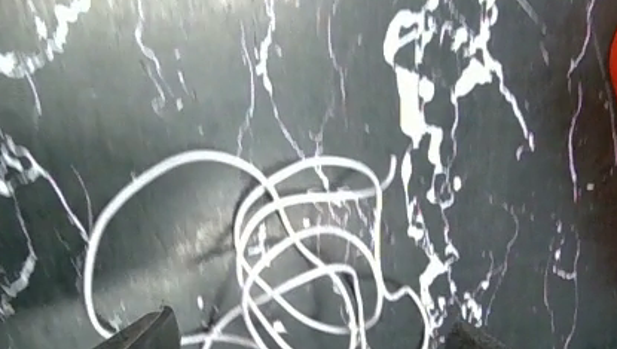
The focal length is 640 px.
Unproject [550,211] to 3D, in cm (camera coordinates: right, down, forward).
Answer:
(11.5, 1.8, 30.3)

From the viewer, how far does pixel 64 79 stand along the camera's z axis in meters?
0.21

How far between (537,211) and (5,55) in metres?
0.23

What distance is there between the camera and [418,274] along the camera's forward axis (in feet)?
0.91

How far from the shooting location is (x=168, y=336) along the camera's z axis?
0.447 ft

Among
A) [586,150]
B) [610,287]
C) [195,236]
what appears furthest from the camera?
[610,287]

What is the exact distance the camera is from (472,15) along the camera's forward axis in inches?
10.68

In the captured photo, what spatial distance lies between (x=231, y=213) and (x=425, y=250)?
0.09m

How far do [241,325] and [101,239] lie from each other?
63mm

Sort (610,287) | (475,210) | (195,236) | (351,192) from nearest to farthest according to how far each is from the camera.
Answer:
(195,236) < (351,192) < (475,210) < (610,287)

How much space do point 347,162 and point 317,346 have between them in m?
0.08

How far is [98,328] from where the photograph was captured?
0.22m

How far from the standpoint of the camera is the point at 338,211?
0.26 m

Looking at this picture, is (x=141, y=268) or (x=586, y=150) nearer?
(x=141, y=268)

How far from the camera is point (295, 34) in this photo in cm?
24.1

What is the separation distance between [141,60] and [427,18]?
11.3cm

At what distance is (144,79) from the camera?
22.1 centimetres

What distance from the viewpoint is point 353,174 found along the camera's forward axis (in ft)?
0.85

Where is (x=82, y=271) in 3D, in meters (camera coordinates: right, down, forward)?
(-0.078, 0.033, 0.219)

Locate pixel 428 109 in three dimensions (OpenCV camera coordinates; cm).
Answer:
(4.9, -2.6, 26.8)

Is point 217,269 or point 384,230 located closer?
point 217,269

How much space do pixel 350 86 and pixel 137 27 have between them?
0.266 ft

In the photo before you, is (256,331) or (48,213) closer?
(48,213)
